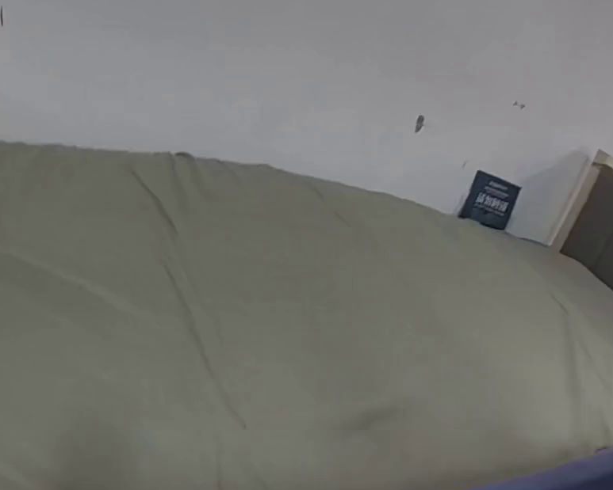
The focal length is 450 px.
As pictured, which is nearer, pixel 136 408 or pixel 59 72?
pixel 136 408

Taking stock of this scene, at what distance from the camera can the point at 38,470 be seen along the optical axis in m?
0.224

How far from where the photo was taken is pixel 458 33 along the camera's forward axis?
1.045m

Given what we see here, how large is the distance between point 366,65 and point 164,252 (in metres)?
0.744

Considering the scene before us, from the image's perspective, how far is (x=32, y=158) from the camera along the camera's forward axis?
28.17 inches

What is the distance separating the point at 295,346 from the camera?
0.430 meters

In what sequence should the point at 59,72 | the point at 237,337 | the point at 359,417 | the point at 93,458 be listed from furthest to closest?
the point at 59,72, the point at 237,337, the point at 359,417, the point at 93,458

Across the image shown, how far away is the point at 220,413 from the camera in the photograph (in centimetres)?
32.1

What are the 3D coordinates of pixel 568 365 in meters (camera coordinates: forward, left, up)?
(0.624, -0.414, -0.152)

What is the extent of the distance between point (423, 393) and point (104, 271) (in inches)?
13.93

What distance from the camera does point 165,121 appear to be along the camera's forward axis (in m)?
0.965

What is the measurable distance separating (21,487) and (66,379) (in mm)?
101

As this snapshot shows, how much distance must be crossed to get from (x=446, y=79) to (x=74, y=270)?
1001 millimetres

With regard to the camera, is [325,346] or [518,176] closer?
[325,346]

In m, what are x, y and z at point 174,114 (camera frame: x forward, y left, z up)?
(0.965, 0.273, 0.301)

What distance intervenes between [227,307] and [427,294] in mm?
322

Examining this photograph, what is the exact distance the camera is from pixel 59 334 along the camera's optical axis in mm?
338

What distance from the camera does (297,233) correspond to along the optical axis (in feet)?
2.260

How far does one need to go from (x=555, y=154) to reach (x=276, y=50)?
866 millimetres

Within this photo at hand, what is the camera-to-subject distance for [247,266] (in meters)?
0.545

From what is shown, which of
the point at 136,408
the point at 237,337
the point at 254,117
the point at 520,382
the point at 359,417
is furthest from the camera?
the point at 254,117

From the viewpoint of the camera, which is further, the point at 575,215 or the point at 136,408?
the point at 575,215

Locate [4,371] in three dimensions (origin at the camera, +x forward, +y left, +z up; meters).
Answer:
(0.282, 0.231, -0.087)
